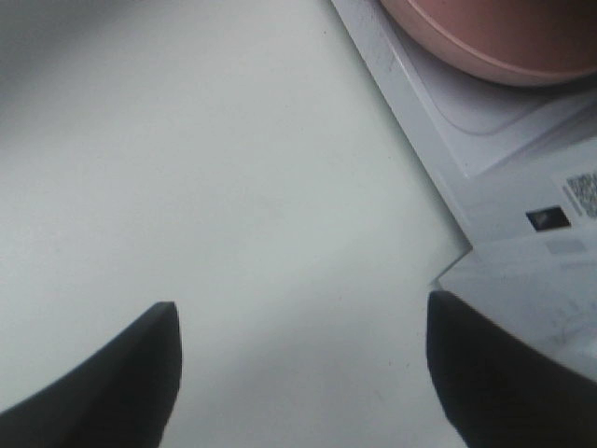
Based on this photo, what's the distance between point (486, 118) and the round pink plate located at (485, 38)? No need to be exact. 4 cm
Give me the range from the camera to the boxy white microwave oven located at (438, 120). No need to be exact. 27 cm
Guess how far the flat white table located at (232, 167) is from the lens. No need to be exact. 28 cm
